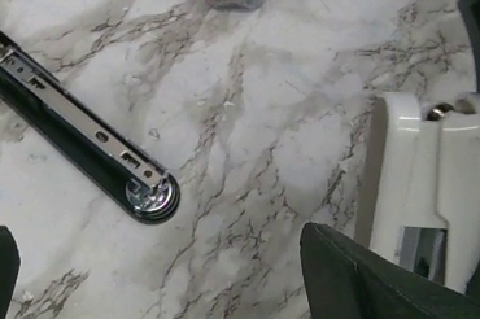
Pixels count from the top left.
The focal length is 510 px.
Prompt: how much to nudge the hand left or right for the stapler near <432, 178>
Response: right: 0.089 m

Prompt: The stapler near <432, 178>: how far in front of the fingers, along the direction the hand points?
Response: 0.022 m

